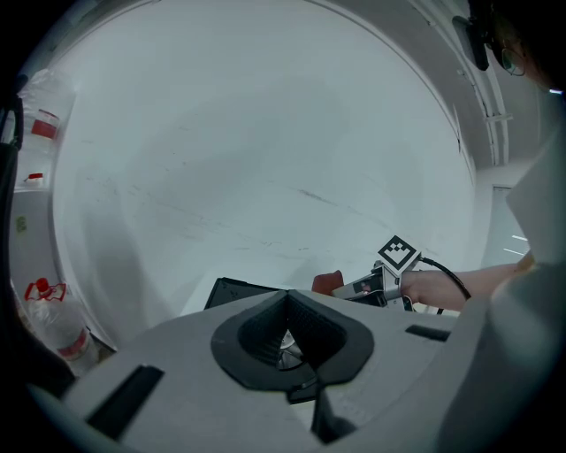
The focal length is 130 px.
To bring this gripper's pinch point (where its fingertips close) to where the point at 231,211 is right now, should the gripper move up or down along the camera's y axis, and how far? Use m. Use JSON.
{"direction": "up", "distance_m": 0.086}

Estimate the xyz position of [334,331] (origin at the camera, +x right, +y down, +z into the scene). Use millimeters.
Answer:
(28, 57, 58)

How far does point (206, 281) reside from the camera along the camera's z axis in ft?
0.744

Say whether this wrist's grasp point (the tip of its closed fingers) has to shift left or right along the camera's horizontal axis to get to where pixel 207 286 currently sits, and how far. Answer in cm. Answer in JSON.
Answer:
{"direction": "left", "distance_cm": 14.9}

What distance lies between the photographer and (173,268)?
27.3 cm

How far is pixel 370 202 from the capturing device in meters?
0.350

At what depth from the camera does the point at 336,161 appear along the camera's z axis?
30.7 cm

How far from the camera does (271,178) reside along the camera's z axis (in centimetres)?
28.5

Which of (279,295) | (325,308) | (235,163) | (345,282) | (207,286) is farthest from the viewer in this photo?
(345,282)

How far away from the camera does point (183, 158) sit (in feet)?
0.778

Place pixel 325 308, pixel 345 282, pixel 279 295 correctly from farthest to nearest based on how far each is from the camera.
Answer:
pixel 345 282 > pixel 279 295 > pixel 325 308

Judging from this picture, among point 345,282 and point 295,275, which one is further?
point 345,282

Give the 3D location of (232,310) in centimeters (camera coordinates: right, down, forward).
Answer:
(-3.2, 5.4, 7.3)

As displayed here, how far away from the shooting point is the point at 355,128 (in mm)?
300

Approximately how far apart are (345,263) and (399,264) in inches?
7.70

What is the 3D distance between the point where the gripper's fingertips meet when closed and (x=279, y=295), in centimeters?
1.8

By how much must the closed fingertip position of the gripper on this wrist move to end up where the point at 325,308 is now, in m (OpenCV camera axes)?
(0.019, 0.000, -0.034)

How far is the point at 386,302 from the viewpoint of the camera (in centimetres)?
18.4

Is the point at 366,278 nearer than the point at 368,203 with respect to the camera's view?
Yes

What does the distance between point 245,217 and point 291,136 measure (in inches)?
8.42

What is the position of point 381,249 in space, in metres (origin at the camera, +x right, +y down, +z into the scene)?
(0.182, 0.045, 0.213)

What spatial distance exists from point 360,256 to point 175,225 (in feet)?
1.675

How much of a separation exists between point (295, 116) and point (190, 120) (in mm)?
247

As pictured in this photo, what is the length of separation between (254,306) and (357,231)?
365 mm

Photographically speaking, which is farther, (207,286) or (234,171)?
(234,171)

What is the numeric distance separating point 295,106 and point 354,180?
0.243 metres

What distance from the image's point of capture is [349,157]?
31.2 centimetres
